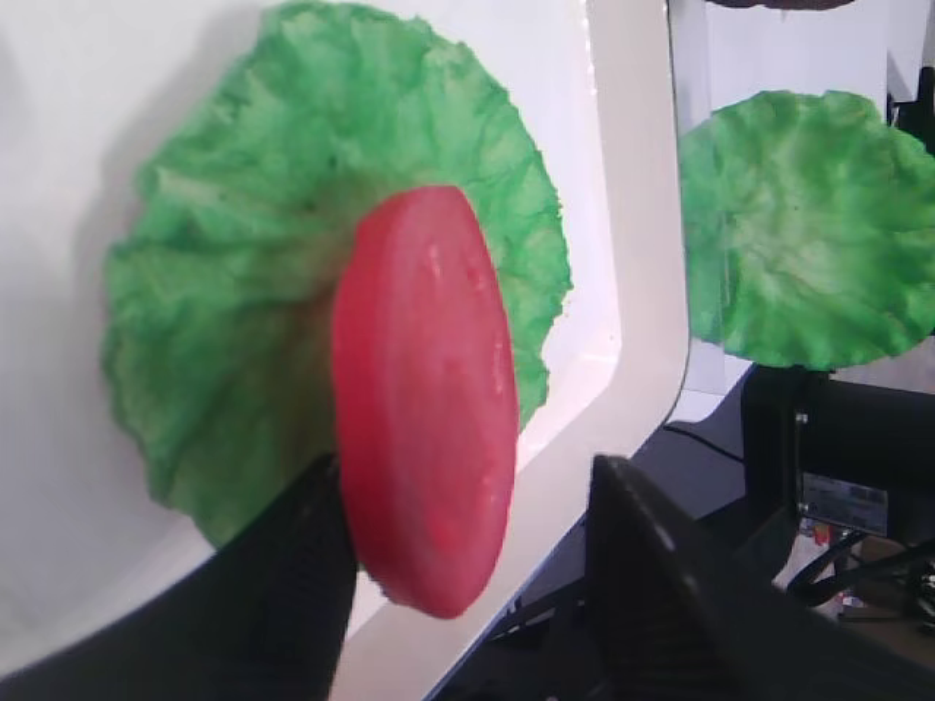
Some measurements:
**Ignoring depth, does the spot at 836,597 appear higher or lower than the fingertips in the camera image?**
lower

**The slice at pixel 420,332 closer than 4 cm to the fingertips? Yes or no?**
yes

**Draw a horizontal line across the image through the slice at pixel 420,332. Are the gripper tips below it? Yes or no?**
yes

